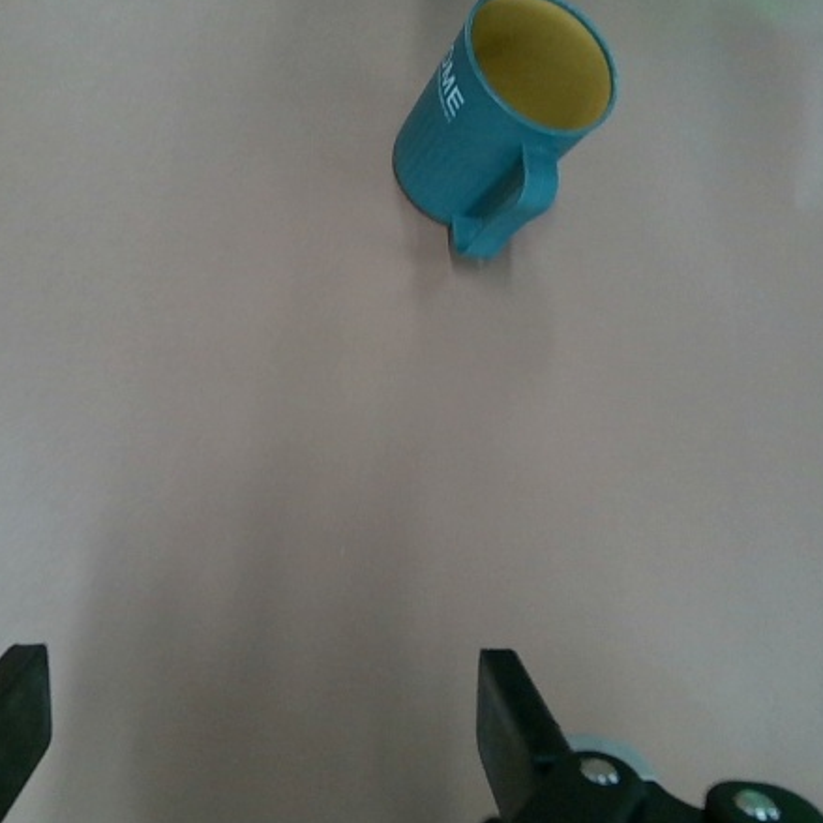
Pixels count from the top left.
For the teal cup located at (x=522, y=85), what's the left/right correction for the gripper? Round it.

5 in to the right

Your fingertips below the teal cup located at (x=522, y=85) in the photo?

yes

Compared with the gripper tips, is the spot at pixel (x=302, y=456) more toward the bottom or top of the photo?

top

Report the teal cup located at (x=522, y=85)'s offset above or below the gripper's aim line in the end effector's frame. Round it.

8 in up

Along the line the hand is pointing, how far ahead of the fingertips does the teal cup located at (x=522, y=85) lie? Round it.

9 in

